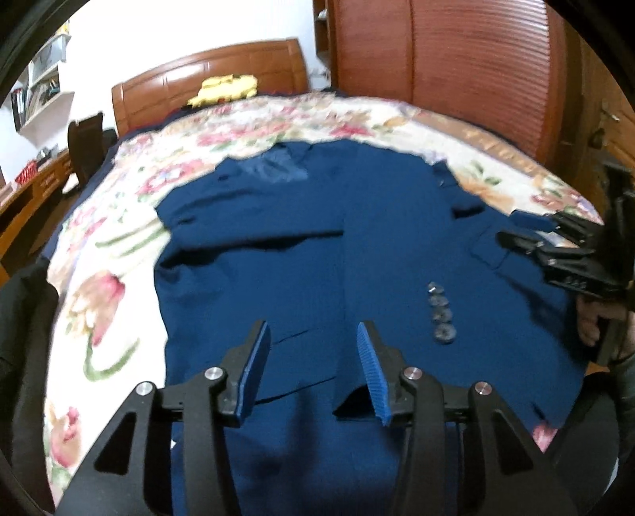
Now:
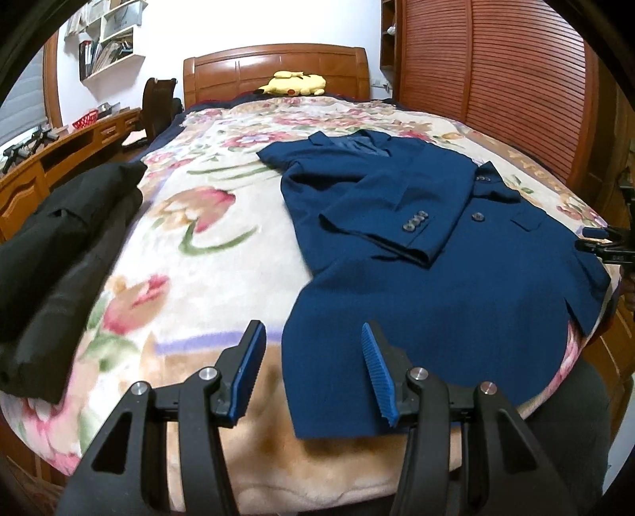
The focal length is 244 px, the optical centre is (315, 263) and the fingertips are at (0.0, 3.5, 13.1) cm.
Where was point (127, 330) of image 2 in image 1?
[67, 465]
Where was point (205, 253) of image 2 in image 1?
[100, 379]
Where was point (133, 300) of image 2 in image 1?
[62, 435]
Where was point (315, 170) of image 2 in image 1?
[192, 242]
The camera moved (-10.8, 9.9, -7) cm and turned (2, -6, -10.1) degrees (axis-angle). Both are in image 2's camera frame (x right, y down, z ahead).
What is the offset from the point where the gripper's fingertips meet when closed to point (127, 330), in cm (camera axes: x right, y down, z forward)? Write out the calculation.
In image 1: (67, 465)
Lens distortion: too large to triangulate
Estimated depth ≈ 15.5 cm
Right of the camera ≈ -15.8 cm
Down from the camera ≈ 5.6 cm
From the fingertips = (right, down, depth) - fingertips = (-15.8, 5.6, 15.5) - (0.0, 3.5, 13.1) = (-15.8, 2.1, 2.4) cm
Is that point where the fingertips would close? no
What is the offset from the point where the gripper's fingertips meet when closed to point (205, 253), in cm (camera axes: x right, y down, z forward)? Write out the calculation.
In image 1: (100, 379)
Lens distortion: too large to triangulate
Estimated depth ≈ 24.8 cm
Right of the camera ≈ -12.0 cm
Down from the camera ≈ -1.1 cm
From the fingertips = (right, down, depth) - fingertips = (-12.0, -1.1, 24.8) - (0.0, 3.5, 13.1) = (-12.0, -4.6, 11.7) cm
Is that point where the fingertips would close? no
